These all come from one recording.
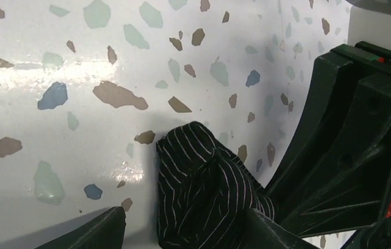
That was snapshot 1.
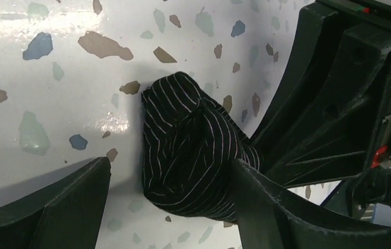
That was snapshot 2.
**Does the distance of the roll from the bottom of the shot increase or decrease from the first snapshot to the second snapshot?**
increase

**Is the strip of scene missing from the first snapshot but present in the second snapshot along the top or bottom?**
bottom

